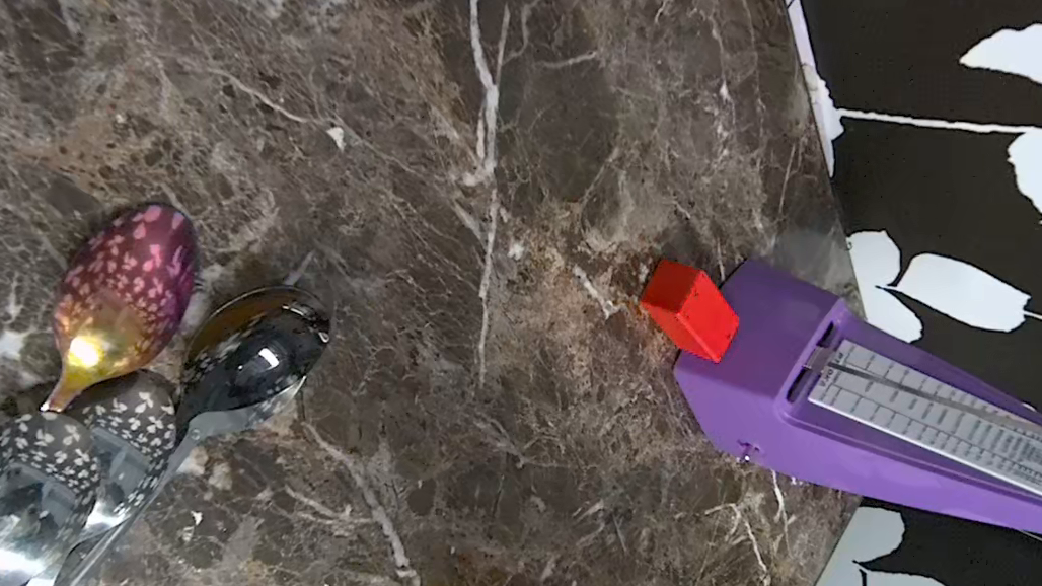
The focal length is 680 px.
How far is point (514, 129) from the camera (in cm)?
30.2
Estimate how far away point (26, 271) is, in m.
0.201
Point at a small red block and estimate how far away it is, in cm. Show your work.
Location: (686, 303)
Edges: (654, 272), (728, 346)
Apparent size = √((728 − 654)² + (346 − 272)²) = 105 px
Physical size ≈ 6.2 cm
Distance = focal length × physical size / apparent size = 680 × 6.2 / 105 = 40.2 cm
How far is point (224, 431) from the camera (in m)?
0.247
